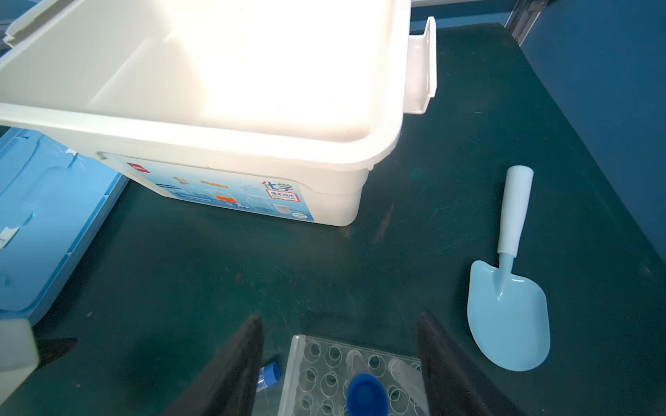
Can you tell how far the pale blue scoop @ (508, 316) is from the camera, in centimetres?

23.2 cm

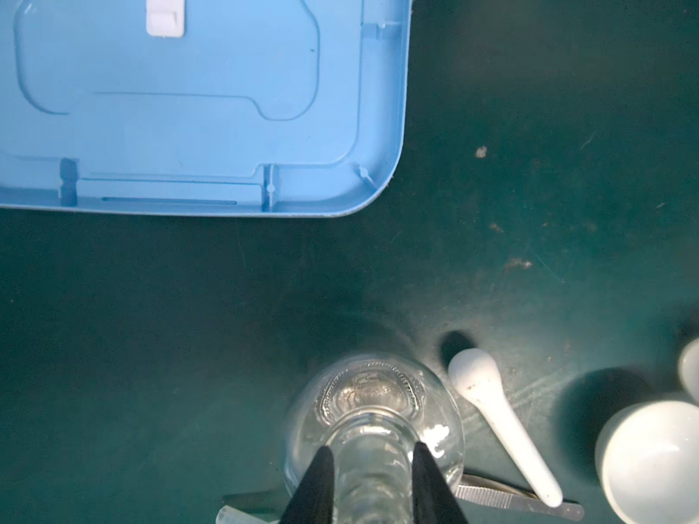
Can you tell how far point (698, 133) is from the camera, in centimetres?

14.7 cm

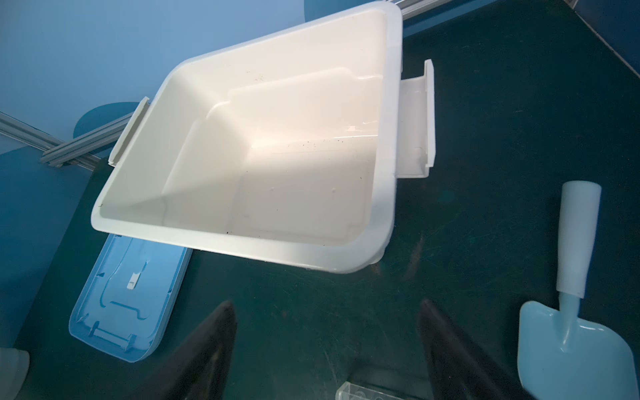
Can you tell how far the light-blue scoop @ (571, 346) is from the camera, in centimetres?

19.6 cm

